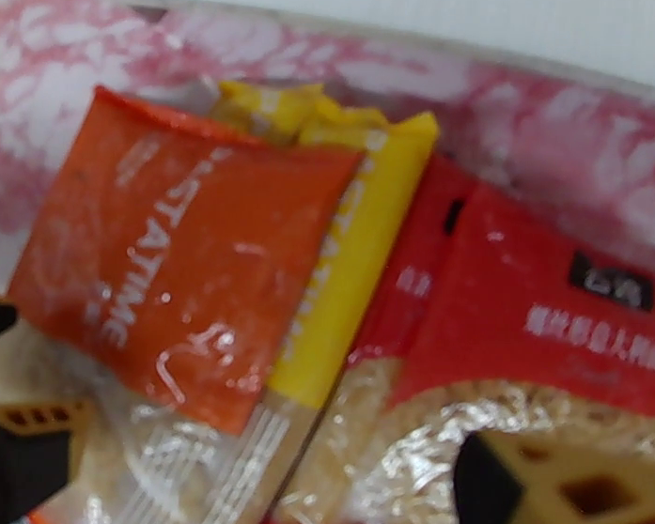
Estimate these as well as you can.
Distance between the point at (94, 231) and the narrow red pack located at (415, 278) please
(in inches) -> 6.7 inches
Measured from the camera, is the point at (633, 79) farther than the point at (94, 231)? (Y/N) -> N
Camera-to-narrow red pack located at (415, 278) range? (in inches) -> 12.4 inches
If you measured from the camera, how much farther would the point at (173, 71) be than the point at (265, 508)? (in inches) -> 5.5 inches
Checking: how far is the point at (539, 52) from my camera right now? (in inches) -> 11.6 inches
